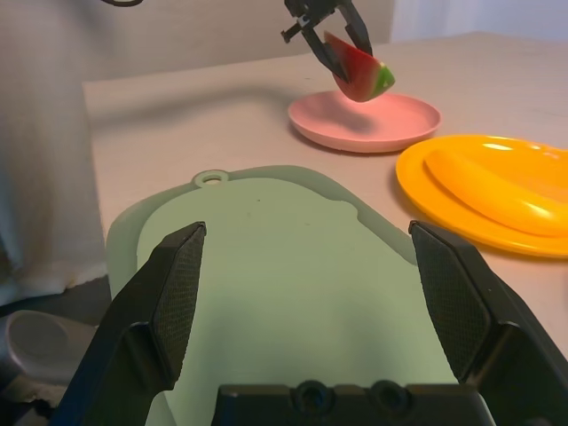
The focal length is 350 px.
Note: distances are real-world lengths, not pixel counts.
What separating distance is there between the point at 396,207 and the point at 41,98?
0.896 m

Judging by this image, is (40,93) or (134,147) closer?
(134,147)

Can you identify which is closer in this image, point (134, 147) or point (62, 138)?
point (134, 147)

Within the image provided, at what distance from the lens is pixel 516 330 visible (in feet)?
0.242

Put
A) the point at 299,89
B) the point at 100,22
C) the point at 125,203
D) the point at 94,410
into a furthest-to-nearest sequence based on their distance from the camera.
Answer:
the point at 100,22 → the point at 299,89 → the point at 125,203 → the point at 94,410

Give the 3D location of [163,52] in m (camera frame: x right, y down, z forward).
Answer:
(-0.279, -0.386, 0.839)

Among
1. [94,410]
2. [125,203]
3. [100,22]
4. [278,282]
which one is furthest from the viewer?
[100,22]

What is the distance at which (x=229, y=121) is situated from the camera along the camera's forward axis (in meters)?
0.450

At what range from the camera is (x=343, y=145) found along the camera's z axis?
35.9 cm

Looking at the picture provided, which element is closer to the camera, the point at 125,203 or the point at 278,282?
the point at 278,282

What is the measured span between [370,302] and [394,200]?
118mm

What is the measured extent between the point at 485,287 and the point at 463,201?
0.213 meters

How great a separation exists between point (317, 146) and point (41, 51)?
2.459 feet

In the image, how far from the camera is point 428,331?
0.190 meters

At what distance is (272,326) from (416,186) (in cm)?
17.3

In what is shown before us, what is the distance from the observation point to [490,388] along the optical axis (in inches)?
3.20

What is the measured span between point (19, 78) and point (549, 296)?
3.341 feet

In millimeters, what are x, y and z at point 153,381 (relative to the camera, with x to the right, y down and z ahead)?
(-31, 41, 84)

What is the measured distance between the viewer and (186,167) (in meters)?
0.351

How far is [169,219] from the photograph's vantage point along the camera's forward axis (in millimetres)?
271

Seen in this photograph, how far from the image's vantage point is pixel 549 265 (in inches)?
9.19

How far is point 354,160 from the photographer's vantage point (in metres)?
0.354

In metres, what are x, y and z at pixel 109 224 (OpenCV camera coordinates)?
(-0.133, 0.010, 0.273)
